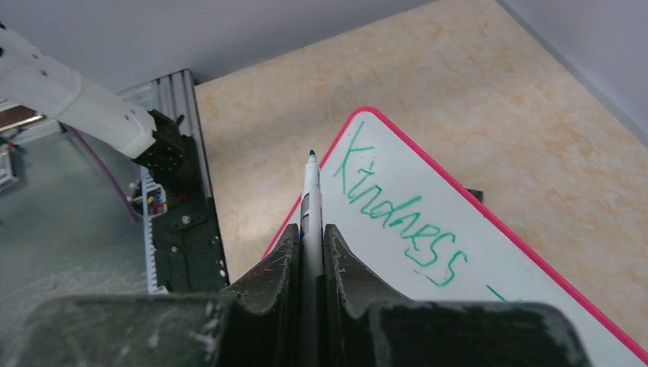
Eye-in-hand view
[request] Depth estimate for the point at (258,288), please.
[1] 4.1 centimeters
[2] 7.5 centimeters
[3] 25.8 centimeters
[4] 13.9 centimeters
[reply] [2]
[request] Can you tell how far the point at (367,46) is from the camera?
[1] 119.6 centimeters
[2] 72.3 centimeters
[reply] [2]
[request] Tell me if the point at (308,106) is nearer to the camera than 30 centimeters.
[1] Yes
[2] No
[reply] [2]
[request] What's the z-distance of the point at (172,125) from the camera?
[1] 29.2 centimeters
[2] 53.1 centimeters
[reply] [2]
